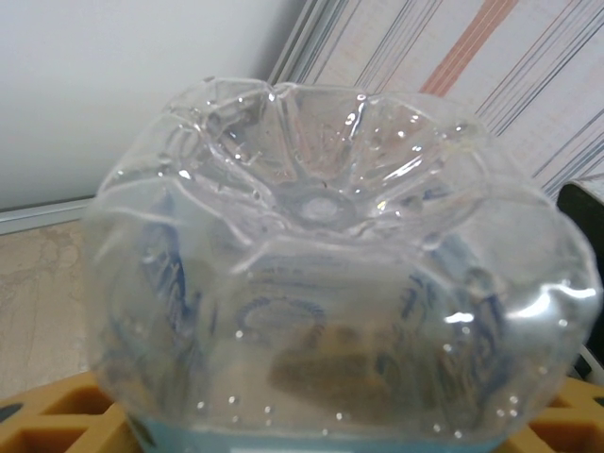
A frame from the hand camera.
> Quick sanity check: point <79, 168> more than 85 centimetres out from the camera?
No
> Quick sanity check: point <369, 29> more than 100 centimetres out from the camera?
No
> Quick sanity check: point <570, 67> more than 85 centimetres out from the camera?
No
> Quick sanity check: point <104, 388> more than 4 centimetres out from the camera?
Yes
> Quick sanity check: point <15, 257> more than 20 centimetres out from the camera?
Yes
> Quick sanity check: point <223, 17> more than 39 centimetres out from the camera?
Yes
